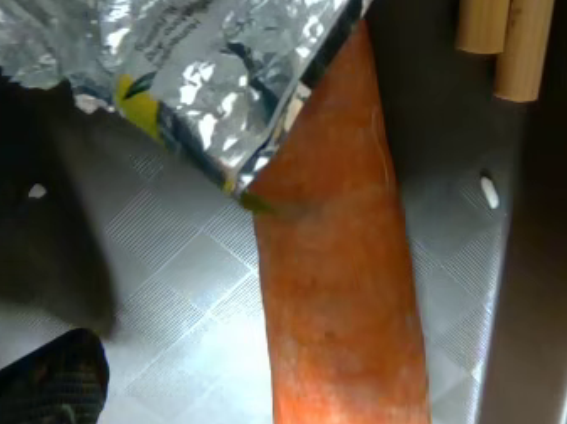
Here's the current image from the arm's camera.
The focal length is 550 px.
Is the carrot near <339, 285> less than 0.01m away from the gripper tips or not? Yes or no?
No
